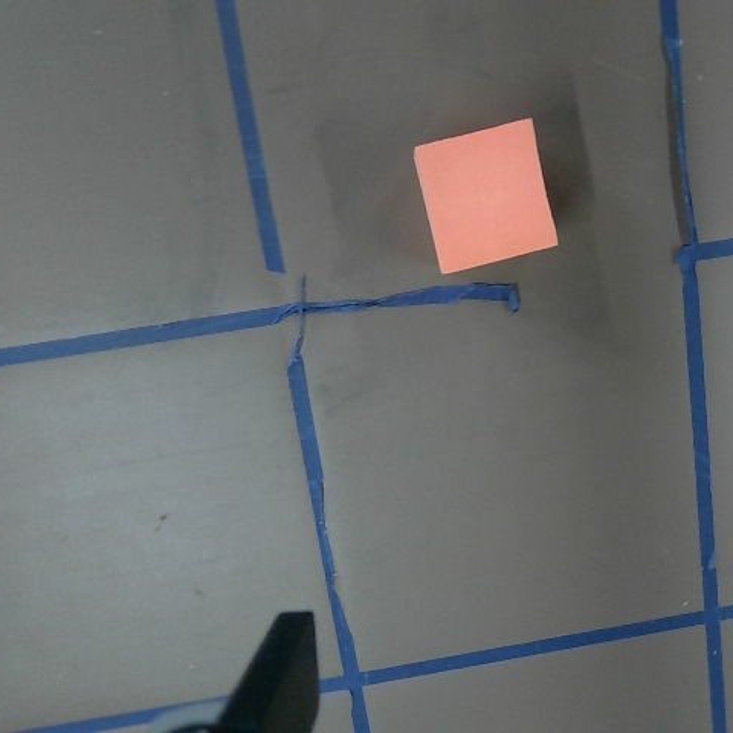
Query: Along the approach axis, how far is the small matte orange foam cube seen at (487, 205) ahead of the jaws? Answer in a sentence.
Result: Depth-wise, along the approach, the small matte orange foam cube seen at (487, 205) lies in front of the fingers by 7.8 in.
